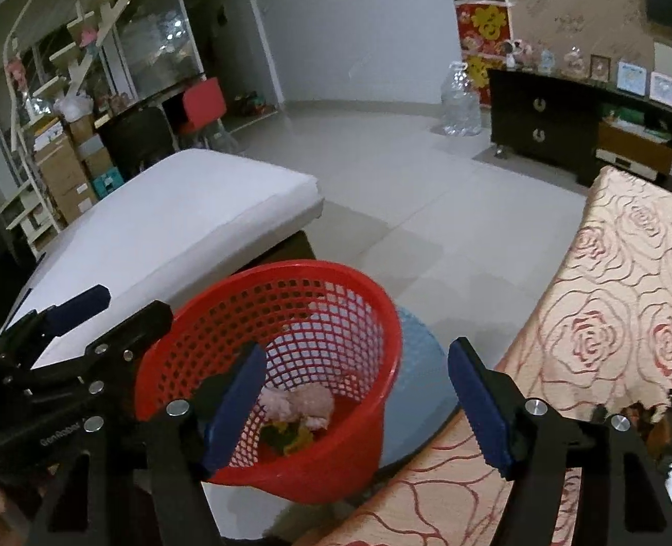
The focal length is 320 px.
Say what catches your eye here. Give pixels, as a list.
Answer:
- rose-patterned cloth (643,319)

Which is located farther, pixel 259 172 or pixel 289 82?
pixel 289 82

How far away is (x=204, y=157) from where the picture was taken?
2.602 ft

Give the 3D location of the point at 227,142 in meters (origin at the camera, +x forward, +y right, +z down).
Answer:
(2.533, -0.973, -1.144)

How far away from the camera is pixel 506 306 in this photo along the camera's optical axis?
0.74m

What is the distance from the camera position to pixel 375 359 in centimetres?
26.6

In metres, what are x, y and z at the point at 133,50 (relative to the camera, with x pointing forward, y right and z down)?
(2.106, -2.106, -2.205)

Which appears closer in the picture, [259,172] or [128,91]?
[259,172]

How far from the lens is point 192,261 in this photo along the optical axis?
1.484 feet

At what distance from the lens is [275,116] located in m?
3.19

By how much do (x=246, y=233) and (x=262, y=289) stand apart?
8.43 inches

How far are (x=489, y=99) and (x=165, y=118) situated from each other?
84.22 inches

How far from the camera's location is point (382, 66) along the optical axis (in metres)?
2.02

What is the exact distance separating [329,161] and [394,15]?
120.3 cm

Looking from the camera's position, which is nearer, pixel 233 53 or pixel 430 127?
pixel 430 127

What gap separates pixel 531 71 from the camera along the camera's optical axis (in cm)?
93.2

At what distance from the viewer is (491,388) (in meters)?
0.08

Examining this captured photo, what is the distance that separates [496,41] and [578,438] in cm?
192.0
